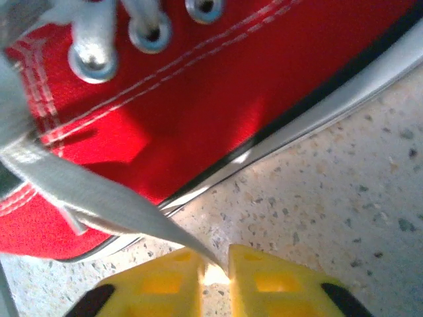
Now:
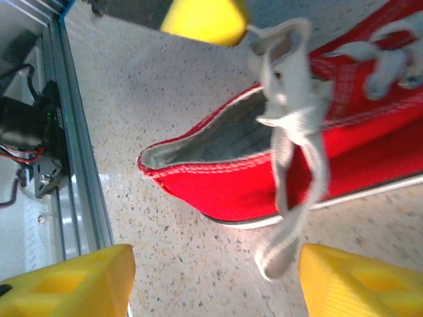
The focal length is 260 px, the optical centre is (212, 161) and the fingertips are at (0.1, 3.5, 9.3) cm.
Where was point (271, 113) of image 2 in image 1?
out of view
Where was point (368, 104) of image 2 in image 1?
[98, 89]
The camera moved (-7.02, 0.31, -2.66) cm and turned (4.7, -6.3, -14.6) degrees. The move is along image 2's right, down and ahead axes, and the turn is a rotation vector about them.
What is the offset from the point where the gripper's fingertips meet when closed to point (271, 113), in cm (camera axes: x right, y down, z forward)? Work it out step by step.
Same point in image 1: out of view, so can't triangulate
Estimated depth ≈ 9.4 cm
Right of the camera = (x - centre x) * depth / focal length = (271 - 212) * 9.4 / 260 = 2.1 cm
Down from the camera = (y - centre y) * depth / focal length = (113 - 161) * 9.4 / 260 = -1.7 cm
Offset = (right, down, depth) - fingertips = (2.1, -1.7, 9.4) - (0.1, 3.5, 9.3) = (2.0, -5.2, 0.1) cm
Between the fingers? no
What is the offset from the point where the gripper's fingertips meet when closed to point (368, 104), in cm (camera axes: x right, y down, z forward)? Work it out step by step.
Same point in image 1: (98, 89)
Lens distortion: small
Corrected for the turn = (98, 89) rotated by (-4.7, 6.3, 14.6) degrees = (150, 92)
Shift in x = 150 - 368 = -218 px
Pixels from centre = 150 - 212 = -62 px
Depth = (focal length * move right - pixels from centre * move ahead) / shift = (260 * (-7.02) - (-62) * (-2.66)) / (-218) = (-1825.2 - 164.92) / (-218) = -1990.12 / (-218) = 9.1 cm
Right of the camera = (x - centre x) * depth / focal length = (368 - 212) * 9.1 / 260 = 5.5 cm
Down from the camera = (y - centre y) * depth / focal length = (104 - 161) * 9.1 / 260 = -2.0 cm
Offset = (right, down, depth) - fingertips = (5.5, -2.0, 9.1) - (0.1, 3.5, 9.3) = (5.4, -5.5, -0.2) cm
Between the fingers? no
